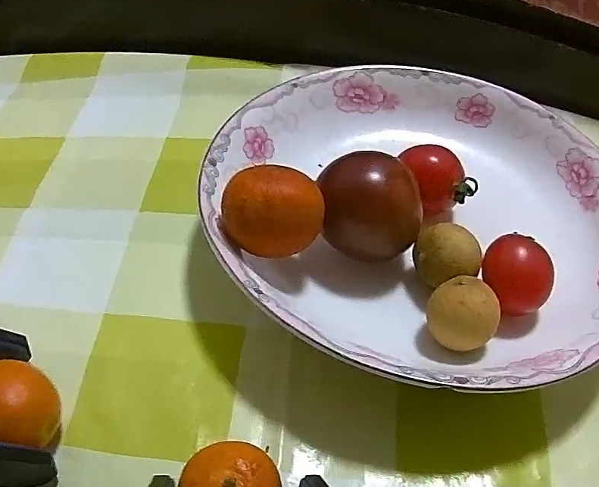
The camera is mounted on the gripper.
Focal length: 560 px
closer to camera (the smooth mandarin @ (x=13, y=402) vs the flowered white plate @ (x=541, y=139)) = smooth mandarin
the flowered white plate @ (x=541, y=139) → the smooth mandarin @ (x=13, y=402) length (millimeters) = 250
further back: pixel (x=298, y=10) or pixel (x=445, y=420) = pixel (x=298, y=10)
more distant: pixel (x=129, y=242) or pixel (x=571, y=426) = pixel (x=129, y=242)
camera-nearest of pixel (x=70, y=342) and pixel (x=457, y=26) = pixel (x=70, y=342)
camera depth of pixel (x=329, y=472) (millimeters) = 165
